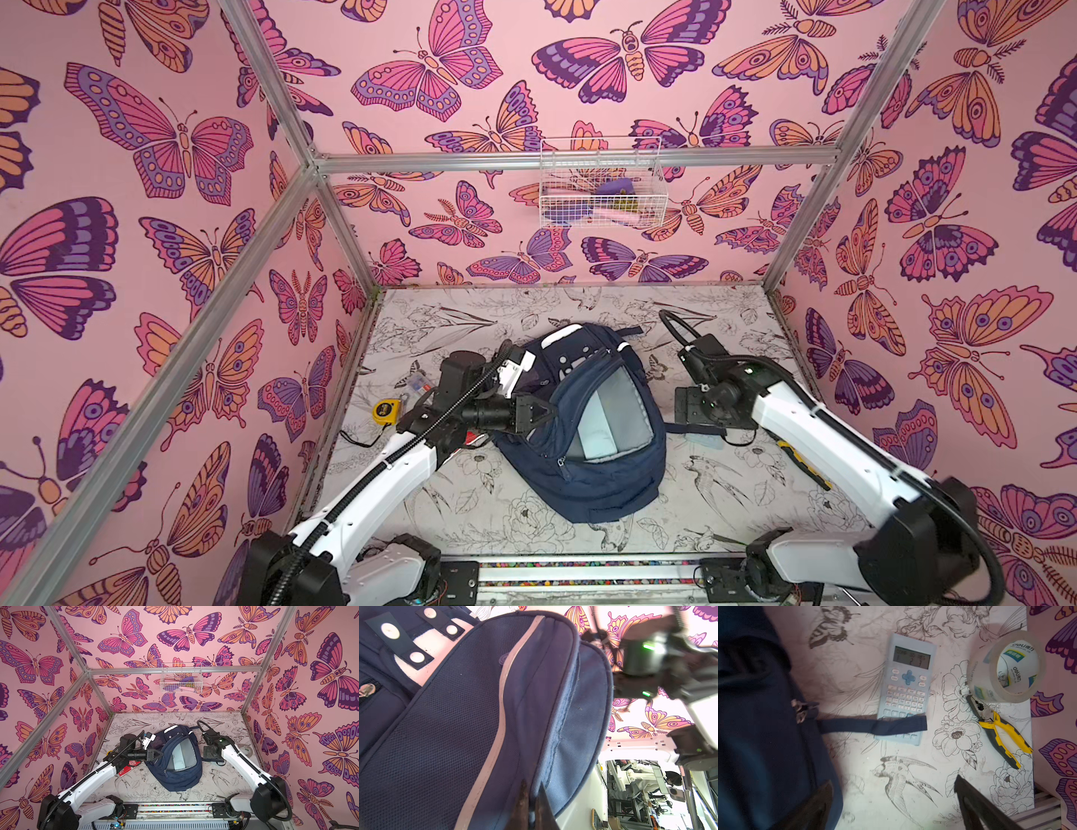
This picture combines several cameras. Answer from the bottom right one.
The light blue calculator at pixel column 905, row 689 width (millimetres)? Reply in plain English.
Measured across, the light blue calculator at pixel column 905, row 689 comes to 79 mm.
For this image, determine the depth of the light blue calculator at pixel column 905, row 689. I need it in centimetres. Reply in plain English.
Seen from the camera, the light blue calculator at pixel column 905, row 689 lies at a depth of 20.4 cm.
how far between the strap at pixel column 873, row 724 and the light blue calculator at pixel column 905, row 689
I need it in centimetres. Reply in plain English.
The distance from the strap at pixel column 873, row 724 to the light blue calculator at pixel column 905, row 689 is 7.4 cm.
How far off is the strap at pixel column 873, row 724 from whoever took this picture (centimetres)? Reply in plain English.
Along the camera's viewing axis, the strap at pixel column 873, row 724 is 20.6 cm out.
